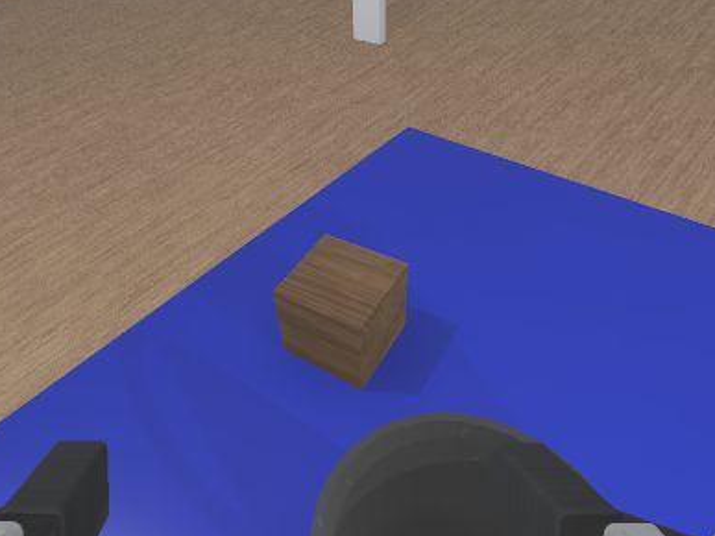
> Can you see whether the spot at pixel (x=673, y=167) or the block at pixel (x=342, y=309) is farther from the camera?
spot at pixel (x=673, y=167)
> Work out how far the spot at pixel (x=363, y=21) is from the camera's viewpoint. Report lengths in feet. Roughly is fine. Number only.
7
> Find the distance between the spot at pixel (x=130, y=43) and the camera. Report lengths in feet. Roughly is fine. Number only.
8
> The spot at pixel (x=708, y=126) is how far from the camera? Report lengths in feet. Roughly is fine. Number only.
5
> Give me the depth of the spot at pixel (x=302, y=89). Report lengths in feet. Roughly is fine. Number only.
6
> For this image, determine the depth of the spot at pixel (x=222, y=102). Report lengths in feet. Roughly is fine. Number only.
6
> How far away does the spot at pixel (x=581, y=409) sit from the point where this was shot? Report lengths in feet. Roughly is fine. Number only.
1
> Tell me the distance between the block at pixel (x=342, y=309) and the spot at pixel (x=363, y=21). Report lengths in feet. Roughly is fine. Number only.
7
